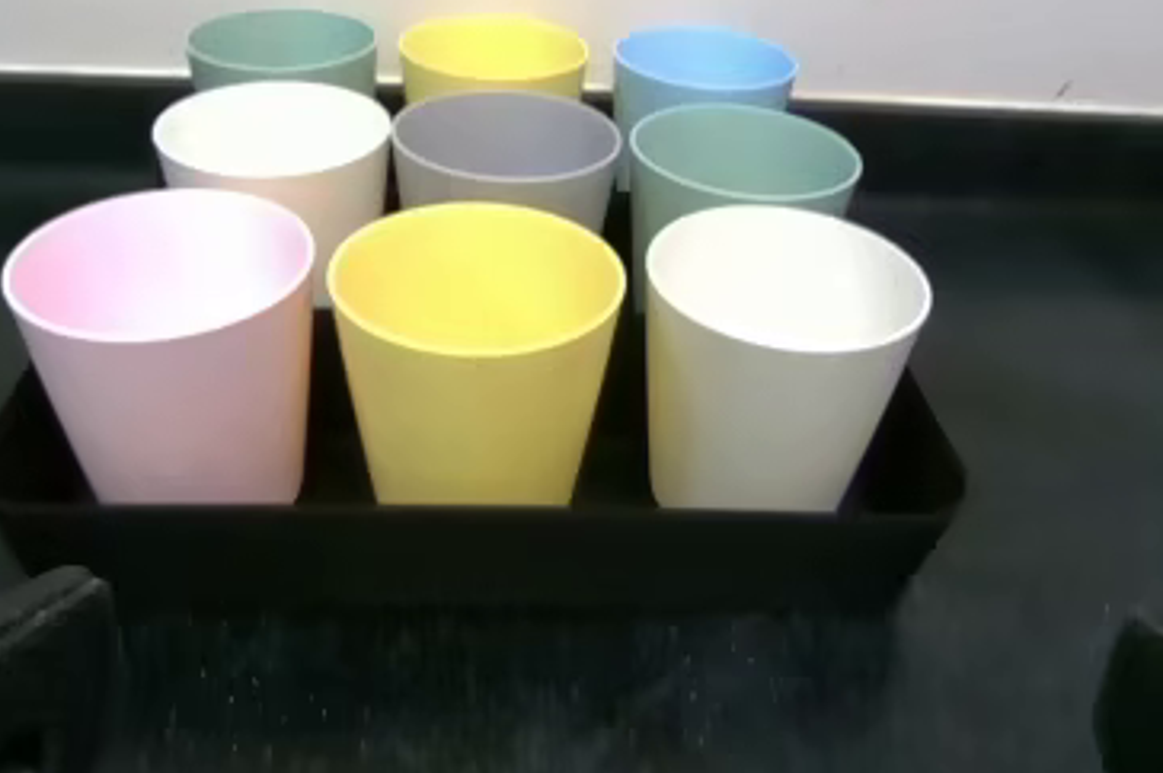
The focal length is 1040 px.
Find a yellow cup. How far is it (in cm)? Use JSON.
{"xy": [477, 365], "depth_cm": 23.9}
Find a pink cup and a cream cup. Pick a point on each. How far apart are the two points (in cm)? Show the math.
Pink cup: pixel (164, 365), depth ≈ 24.2 cm
Cream cup: pixel (787, 372), depth ≈ 25.0 cm
Difference in the image plane ≈ 14.7 cm
Depth difference = 25.0 − 24.2 = 0.8 cm
Straight-line distance = √(difference in the image plane² + depth difference²) = √(14.7² + 0.8²) = 14.7 cm
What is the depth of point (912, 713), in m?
0.27
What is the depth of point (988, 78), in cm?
49.1
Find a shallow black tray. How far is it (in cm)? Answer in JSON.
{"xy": [468, 551], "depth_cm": 26.8}
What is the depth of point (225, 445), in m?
0.27
